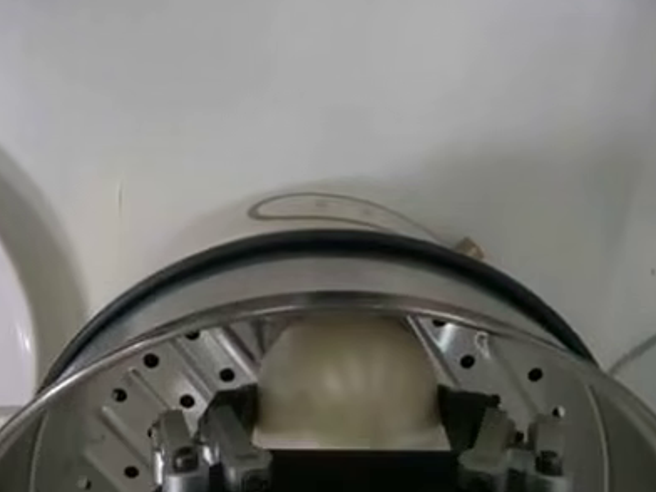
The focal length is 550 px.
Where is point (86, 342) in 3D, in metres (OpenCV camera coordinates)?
(-0.109, 0.043, 0.243)

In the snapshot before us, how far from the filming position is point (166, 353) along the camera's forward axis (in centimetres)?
23.6

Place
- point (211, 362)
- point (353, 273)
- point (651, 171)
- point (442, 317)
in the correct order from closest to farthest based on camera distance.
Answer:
point (442, 317) < point (353, 273) < point (211, 362) < point (651, 171)

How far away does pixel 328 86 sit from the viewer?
359mm

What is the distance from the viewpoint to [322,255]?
0.222 m

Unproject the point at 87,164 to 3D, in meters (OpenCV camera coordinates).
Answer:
(-0.156, -0.052, 0.355)

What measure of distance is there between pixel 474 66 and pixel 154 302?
0.258 metres

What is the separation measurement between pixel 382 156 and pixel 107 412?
0.764 feet

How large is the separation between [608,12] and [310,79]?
20.1cm

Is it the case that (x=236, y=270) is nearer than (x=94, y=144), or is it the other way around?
(x=236, y=270)

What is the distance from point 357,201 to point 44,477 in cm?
24.4

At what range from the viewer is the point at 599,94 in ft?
1.242

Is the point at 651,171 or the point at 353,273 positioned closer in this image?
the point at 353,273

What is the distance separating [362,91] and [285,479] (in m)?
0.273

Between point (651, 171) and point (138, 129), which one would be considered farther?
point (651, 171)

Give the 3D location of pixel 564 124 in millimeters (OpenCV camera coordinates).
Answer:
(163, -83, 381)

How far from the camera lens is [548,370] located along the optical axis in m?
0.248

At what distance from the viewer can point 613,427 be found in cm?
25.0

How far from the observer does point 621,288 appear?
41.6cm

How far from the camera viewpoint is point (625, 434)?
0.798 ft

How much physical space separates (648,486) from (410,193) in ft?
0.725

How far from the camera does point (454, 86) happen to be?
36.8 centimetres

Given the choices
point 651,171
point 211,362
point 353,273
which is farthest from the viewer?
point 651,171
